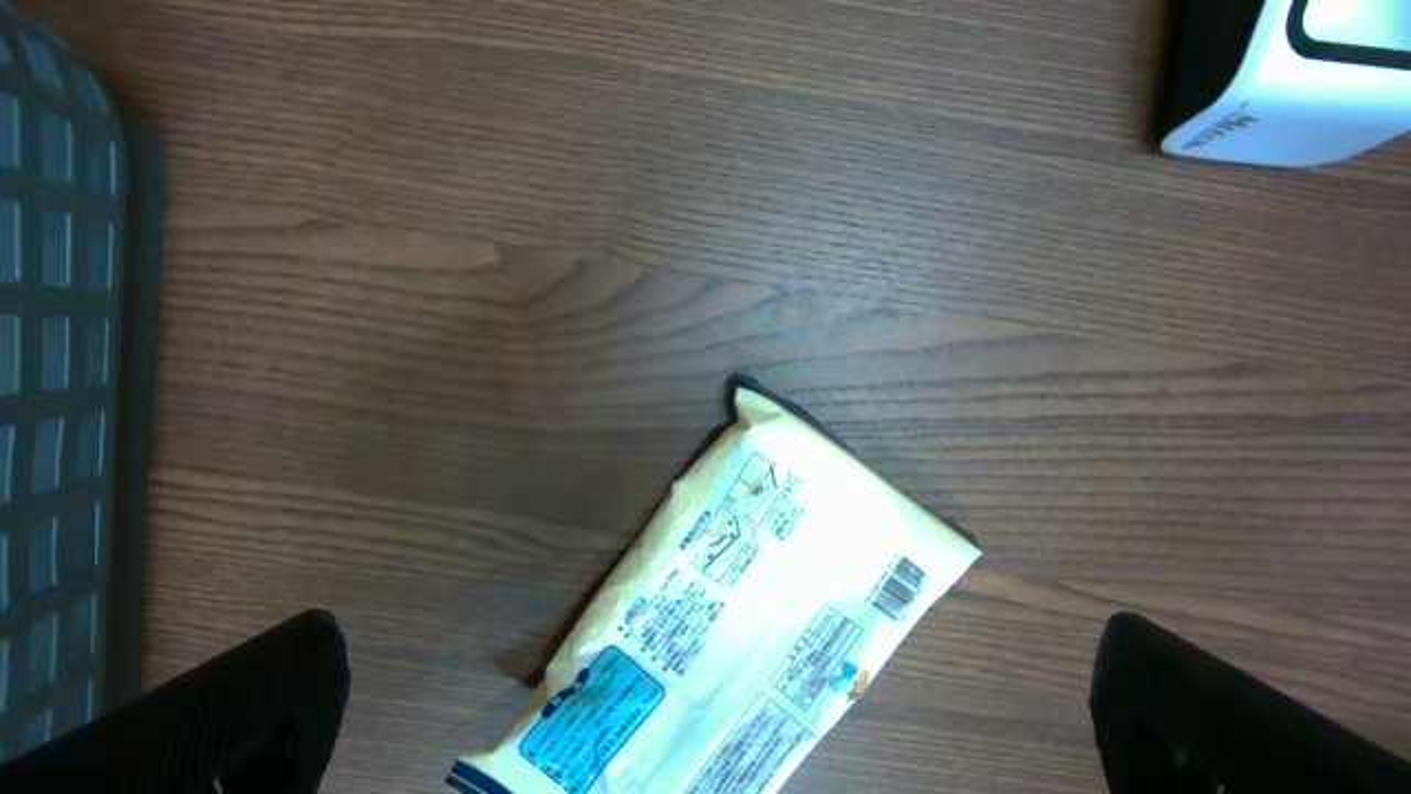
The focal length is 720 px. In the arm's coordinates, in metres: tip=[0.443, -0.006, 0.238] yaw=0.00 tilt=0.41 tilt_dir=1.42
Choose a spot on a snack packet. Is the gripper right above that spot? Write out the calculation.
Snack packet: at (785, 570)
Where the gripper would land: (670, 442)
Gap right in the image: about 0.051 m
Gap up in the image: about -0.053 m
Image right, in the arm's axes = (cos(yaw), sin(yaw)) = (cos(0.00), sin(0.00)) = (1.000, 0.000)
Image up, in the arm's axes = (-sin(yaw), cos(yaw)) = (0.000, 1.000)
Move = gap right * image right + gap up * image up = 0.051 * (1.000, 0.000) + (-0.053) * (0.000, 1.000) = (0.051, -0.053) m
Target = tip + move = (0.443, -0.006) + (0.051, -0.053) = (0.494, -0.059) m
Length of the move = sqrt(0.051^2 + (-0.053)^2) = 0.074 m
Lined up (within 0.02 m)? 0.074 >= 0.02, so no
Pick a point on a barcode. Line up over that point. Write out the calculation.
Barcode: at (898, 592)
Where the gripper would land: (670, 442)
Gap right in the image: about 0.098 m
Gap up in the image: about -0.059 m
Image right, in the arm's axes = (cos(yaw), sin(yaw)) = (cos(0.00), sin(0.00)) = (1.000, 0.000)
Image up, in the arm's axes = (-sin(yaw), cos(yaw)) = (0.000, 1.000)
Move = gap right * image right + gap up * image up = 0.098 * (1.000, 0.000) + (-0.059) * (0.000, 1.000) = (0.098, -0.059) m
Target = tip + move = (0.443, -0.006) + (0.098, -0.059) = (0.541, -0.065) m
Length of the move = sqrt(0.098^2 + (-0.059)^2) = 0.114 m
Lined up before moving (within 0.02 m)? 0.114 >= 0.02, so no
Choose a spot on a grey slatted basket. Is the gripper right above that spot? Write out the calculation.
Grey slatted basket: at (80, 164)
Where the gripper would land: (670, 442)
Gap right in the image: about -0.214 m
Gap up in the image: about 0.106 m
Image right, in the arm's axes = (cos(yaw), sin(yaw)) = (cos(0.00), sin(0.00)) = (1.000, 0.000)
Image up, in the arm's axes = (-sin(yaw), cos(yaw)) = (0.000, 1.000)
Move = gap right * image right + gap up * image up = -0.214 * (1.000, 0.000) + 0.106 * (0.000, 1.000) = (-0.214, 0.106) m
Target = tip + move = (0.443, -0.006) + (-0.214, 0.106) = (0.229, 0.100) m
Length of the move = sqrt((-0.214)^2 + 0.106^2) = 0.239 m
Lined up (within 0.02 m)? 0.239 >= 0.02, so no
